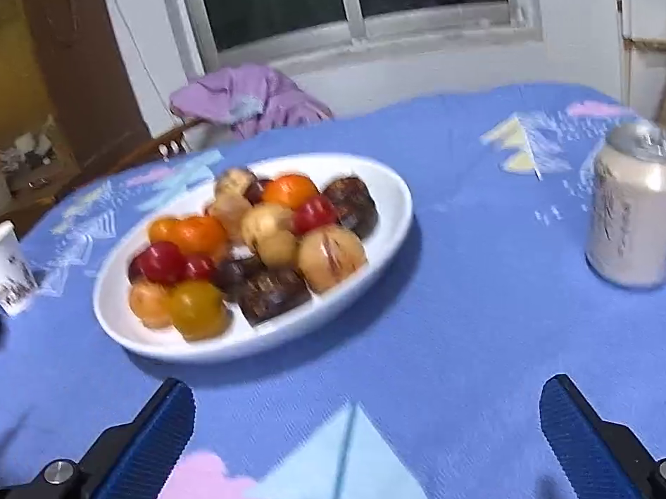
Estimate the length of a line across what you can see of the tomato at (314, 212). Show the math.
Actual size ≈ 3.1 cm
Endpoints: (292, 220), (334, 206)
Apparent size = √((334 - 292)² + (220 - 206)²) = 44 px
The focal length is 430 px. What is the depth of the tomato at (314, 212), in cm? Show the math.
Depth = focal length · actual size / apparent size = 430 · 3.1 / 44 = 30.3 cm
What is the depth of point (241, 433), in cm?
21.4
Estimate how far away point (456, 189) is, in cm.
37.5
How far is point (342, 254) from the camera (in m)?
0.265
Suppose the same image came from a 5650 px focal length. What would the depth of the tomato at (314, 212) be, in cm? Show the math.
Depth = focal length · actual size / apparent size = 5650 · 3.1 / 44 = 398.1 cm
